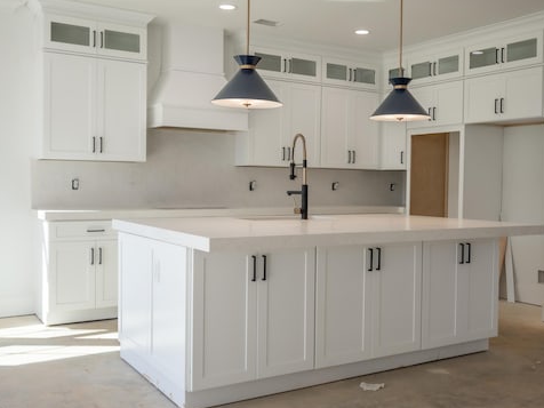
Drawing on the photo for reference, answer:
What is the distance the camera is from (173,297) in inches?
124

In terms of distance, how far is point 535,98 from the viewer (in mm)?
5090

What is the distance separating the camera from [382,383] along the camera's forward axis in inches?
136

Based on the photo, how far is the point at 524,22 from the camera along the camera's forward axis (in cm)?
518

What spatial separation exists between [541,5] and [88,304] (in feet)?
14.4

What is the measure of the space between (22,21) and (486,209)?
15.1ft

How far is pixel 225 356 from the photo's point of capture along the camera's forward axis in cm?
307

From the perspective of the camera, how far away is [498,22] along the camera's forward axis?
5343 mm

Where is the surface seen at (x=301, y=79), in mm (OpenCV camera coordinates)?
(301, -1282, 6252)

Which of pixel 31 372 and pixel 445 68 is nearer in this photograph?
pixel 31 372

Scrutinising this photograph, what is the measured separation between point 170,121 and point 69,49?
100cm

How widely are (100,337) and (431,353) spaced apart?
237 cm

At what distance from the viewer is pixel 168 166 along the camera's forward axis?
589cm

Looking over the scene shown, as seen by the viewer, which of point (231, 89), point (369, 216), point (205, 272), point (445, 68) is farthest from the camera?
point (445, 68)

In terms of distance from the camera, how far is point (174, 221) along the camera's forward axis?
12.3 feet

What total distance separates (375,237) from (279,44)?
333 cm

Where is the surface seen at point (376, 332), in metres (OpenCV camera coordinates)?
(0.61, 0.75, 3.56)

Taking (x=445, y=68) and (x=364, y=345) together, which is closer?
(x=364, y=345)

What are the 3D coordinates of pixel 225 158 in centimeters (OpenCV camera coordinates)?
(-47, -46, 619)

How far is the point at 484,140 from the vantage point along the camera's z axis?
5933 millimetres

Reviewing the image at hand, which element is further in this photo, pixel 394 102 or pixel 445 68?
pixel 445 68

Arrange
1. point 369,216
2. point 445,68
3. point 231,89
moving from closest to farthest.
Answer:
point 231,89 → point 369,216 → point 445,68

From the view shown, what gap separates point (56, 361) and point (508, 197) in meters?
4.40
